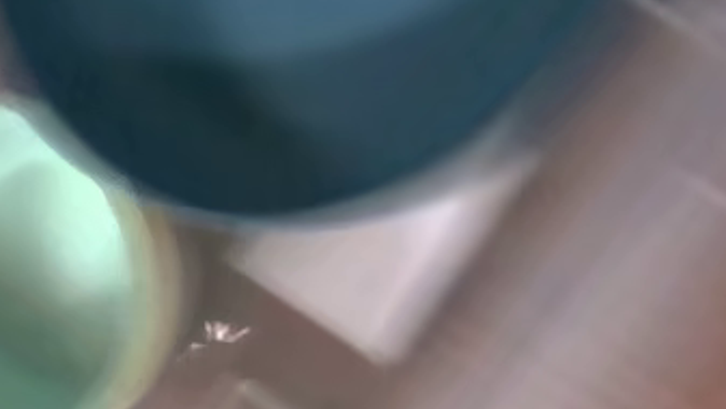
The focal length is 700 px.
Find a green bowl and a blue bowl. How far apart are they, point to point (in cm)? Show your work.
Green bowl: at (3, 289), depth ~ 27.1 cm
Blue bowl: at (285, 22), depth ~ 23.8 cm
Gap across the image ~ 14.7 cm
Depth gap = 27.1 - 23.8 = 3.3 cm
Total distance = sqrt(gap across the image**2 + depth gap**2) = sqrt(14.7**2 + 3.3**2) = 15.1 cm
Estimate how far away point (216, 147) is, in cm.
21.7
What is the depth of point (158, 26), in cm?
23.2
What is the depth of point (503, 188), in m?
0.261
